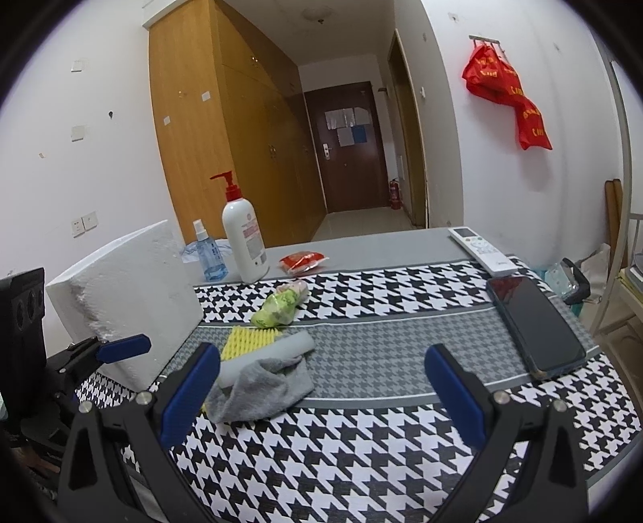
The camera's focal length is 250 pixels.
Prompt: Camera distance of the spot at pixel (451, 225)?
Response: 1378 mm.

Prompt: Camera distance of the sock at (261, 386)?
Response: 182 mm.

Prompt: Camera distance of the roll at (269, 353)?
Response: 215 mm.

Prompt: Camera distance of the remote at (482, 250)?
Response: 328 mm.

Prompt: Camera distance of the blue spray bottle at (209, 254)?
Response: 456 mm.

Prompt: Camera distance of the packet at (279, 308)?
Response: 285 mm.

